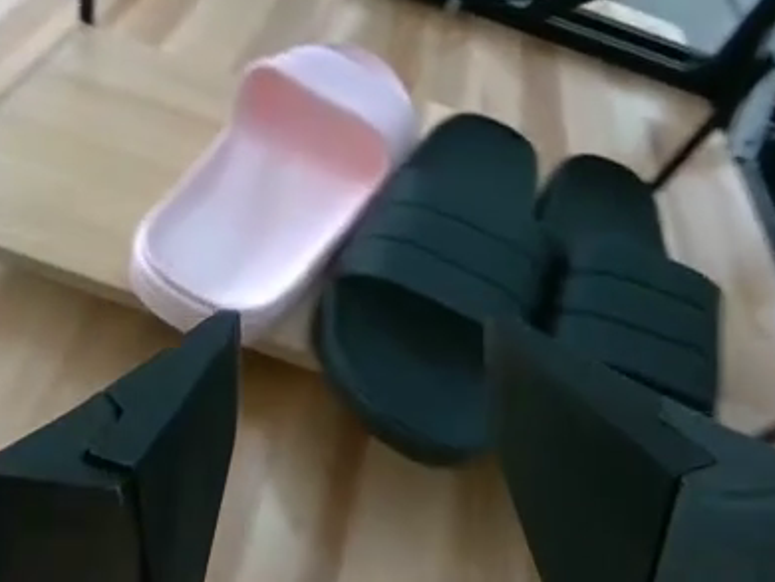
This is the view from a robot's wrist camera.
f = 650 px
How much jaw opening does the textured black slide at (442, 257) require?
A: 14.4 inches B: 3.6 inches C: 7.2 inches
B: 3.6 inches
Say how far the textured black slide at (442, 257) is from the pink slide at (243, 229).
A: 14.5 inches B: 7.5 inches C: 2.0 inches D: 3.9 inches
D: 3.9 inches
